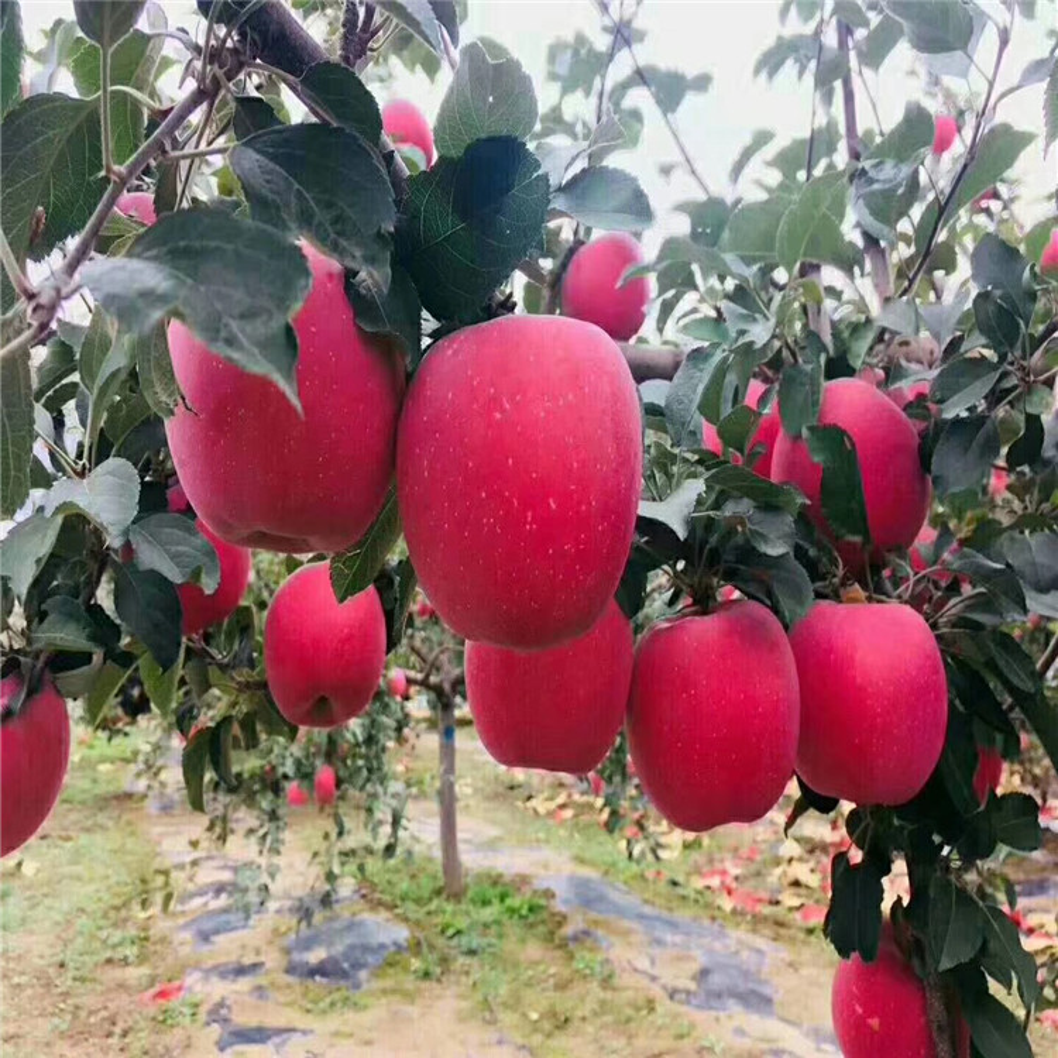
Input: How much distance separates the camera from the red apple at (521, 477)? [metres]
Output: 0.506 metres.
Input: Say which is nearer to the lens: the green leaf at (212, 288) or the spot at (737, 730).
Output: The green leaf at (212, 288).
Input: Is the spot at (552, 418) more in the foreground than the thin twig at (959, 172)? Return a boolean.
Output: True
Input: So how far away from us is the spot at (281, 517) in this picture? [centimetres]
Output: 50.8 centimetres.
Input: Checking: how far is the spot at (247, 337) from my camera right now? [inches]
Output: 16.8 inches.
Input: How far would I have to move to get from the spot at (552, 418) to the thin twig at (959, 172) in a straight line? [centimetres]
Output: 46.5 centimetres.
